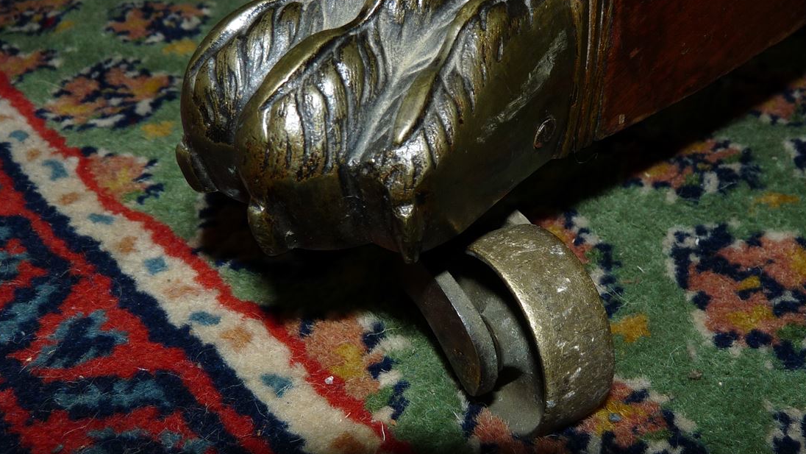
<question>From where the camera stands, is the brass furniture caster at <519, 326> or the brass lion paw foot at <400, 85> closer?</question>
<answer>brass lion paw foot</answer>
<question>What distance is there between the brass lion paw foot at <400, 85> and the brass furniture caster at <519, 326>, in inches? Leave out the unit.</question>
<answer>2.6</answer>
